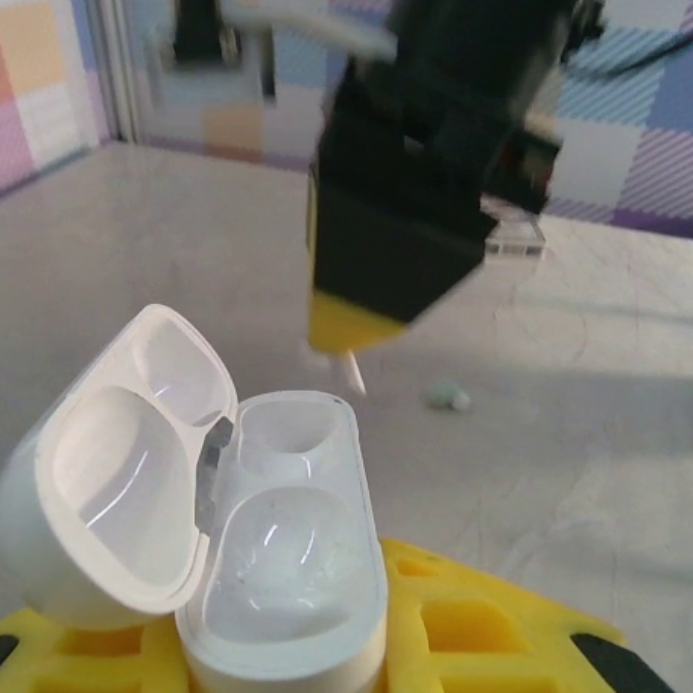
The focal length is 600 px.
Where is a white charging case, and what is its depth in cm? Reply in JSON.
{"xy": [160, 496], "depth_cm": 6.5}
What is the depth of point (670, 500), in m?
0.327
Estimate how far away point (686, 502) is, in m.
0.326
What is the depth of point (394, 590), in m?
0.070
